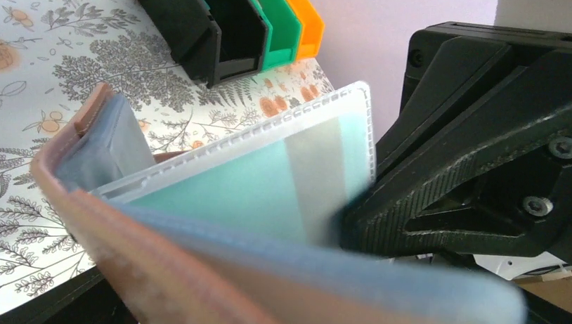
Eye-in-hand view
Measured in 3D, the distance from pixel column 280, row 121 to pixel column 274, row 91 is 46.7cm.
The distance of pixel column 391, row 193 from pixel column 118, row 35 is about 35.6cm.
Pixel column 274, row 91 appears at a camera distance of 51.7cm.
